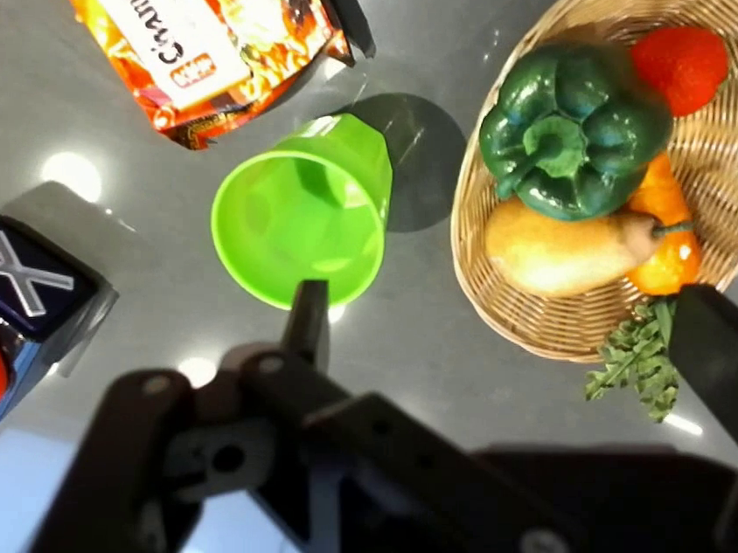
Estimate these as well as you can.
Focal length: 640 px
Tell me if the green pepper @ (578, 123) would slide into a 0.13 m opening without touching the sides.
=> yes
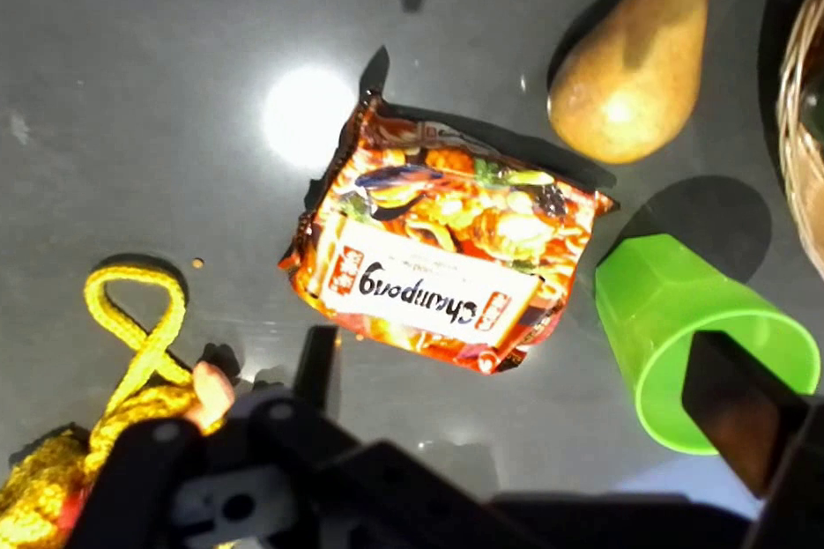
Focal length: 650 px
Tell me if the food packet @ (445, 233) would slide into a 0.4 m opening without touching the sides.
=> yes
